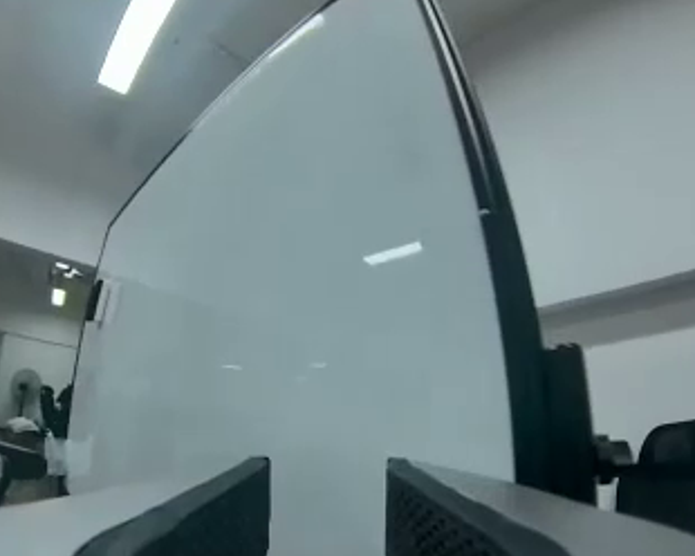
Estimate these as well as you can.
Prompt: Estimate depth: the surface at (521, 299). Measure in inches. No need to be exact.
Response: 7

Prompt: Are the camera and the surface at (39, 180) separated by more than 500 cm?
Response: no

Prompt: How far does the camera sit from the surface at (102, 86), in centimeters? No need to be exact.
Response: 218

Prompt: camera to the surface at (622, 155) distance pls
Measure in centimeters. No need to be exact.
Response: 117

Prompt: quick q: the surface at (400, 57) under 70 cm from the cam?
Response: yes

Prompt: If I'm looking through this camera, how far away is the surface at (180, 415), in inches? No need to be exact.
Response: 15

